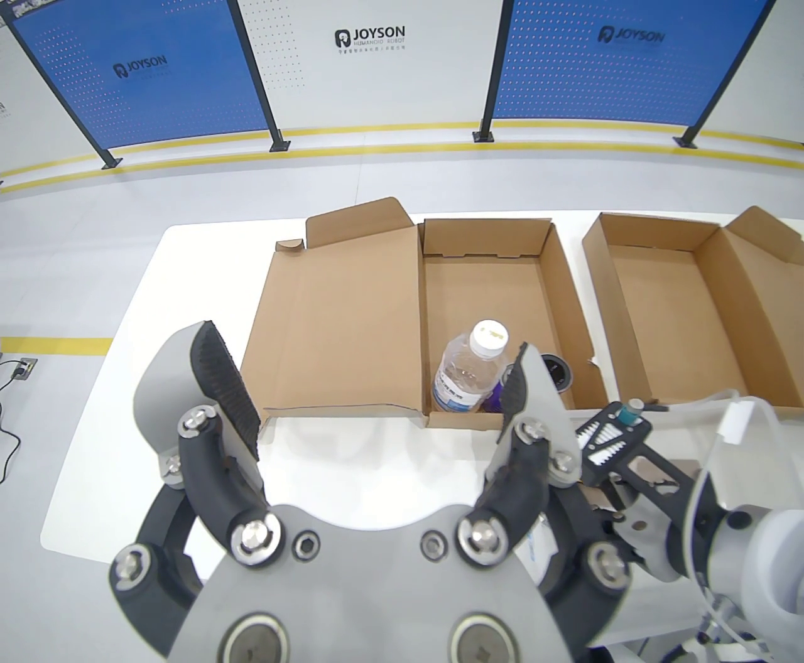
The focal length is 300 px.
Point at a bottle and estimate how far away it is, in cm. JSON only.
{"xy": [473, 362], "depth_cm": 28.5}
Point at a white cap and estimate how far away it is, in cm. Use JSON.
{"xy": [490, 337], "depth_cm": 26.1}
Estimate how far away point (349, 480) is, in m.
0.382
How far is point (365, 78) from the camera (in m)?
1.856
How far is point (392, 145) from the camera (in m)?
2.108
